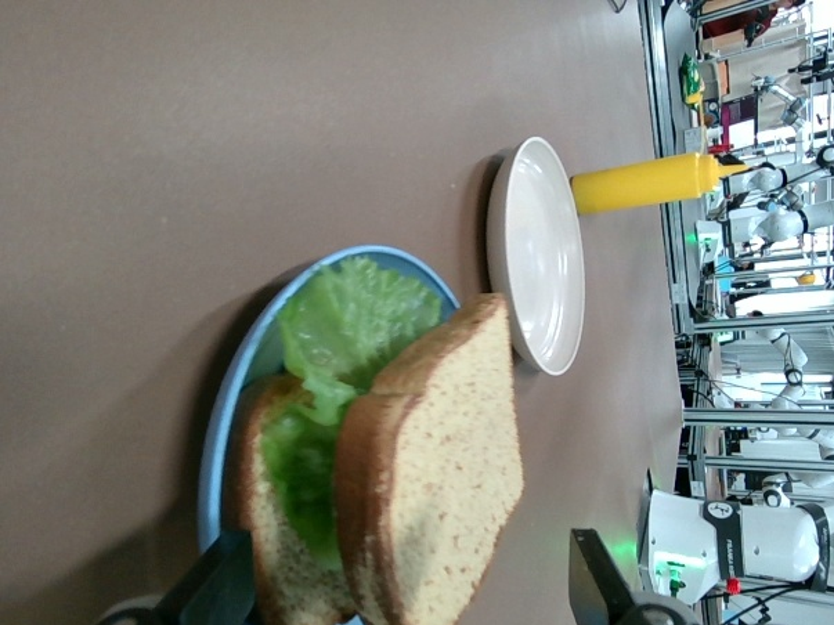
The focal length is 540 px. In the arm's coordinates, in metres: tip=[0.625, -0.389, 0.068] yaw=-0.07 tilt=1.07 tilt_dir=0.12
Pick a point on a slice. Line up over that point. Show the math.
Slice: pixel (429, 463)
Where the gripper would land: (394, 537)
Offset right in the picture ≈ 0.023 m
Offset up in the picture ≈ 0.020 m
Picture right, in the arm's axes = (cos(yaw), sin(yaw)) = (cos(-0.07), sin(-0.07)) = (0.998, -0.070)
Picture up, in the arm's axes = (-sin(yaw), cos(yaw)) = (0.070, 0.998)
Move = offset right × picture right + offset up × picture up = 0.023 × (0.998, -0.070) + 0.020 × (0.070, 0.998) = (0.024, 0.018) m
New position = tip + move = (0.625, -0.389) + (0.024, 0.018) = (0.649, -0.371) m
Distance to move = √(0.024² + 0.018²) = 0.030 m
Lined up to begin with (within 0.02 m)? 0.030 ≥ 0.02, so no
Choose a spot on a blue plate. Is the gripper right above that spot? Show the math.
Blue plate: pixel (259, 353)
Where the gripper would land: (394, 537)
Offset right in the picture ≈ -0.014 m
Offset up in the picture ≈ 0.059 m
Picture right, in the arm's axes = (cos(yaw), sin(yaw)) = (cos(-0.07), sin(-0.07)) = (0.998, -0.070)
Picture up, in the arm's axes = (-sin(yaw), cos(yaw)) = (0.070, 0.998)
Move = offset right × picture right + offset up × picture up = -0.014 × (0.998, -0.070) + 0.059 × (0.070, 0.998) = (-0.010, 0.060) m
New position = tip + move = (0.625, -0.389) + (-0.010, 0.060) = (0.615, -0.329) m
Distance to move = √((-0.010)² + 0.060²) = 0.061 m
Lined up (within 0.02 m)? 0.061 ≥ 0.02, so no
